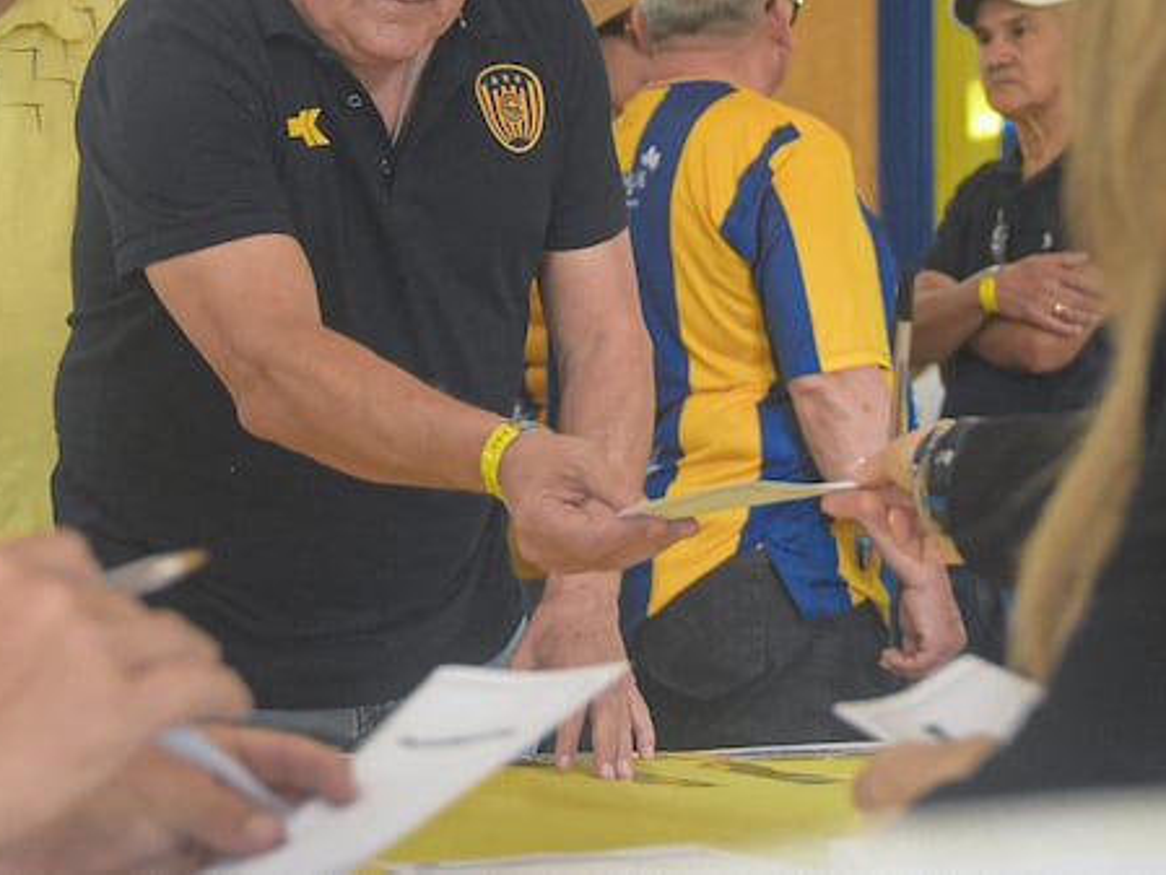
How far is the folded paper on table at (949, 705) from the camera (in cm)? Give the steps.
Edge pixels: (837, 706), (1038, 698)
Real span ≈ 11.0 cm
Span in the image = √((1038 − 837)² + (706 − 698)²) = 201 px
Focal length ≈ 2130 px
Distance from the camera = focal length × real span ÷ span in the image = 2130 × 11.0 ÷ 201 = 116.6 cm
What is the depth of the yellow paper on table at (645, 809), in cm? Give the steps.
Edge pixels: (381, 858), (857, 824)
Real span ≈ 33.3 cm
Span in the image = √((857 − 381)² + (858 − 824)²) = 477 px
Distance from the camera = focal length × real span ÷ span in the image = 2130 × 33.3 ÷ 477 = 148.7 cm
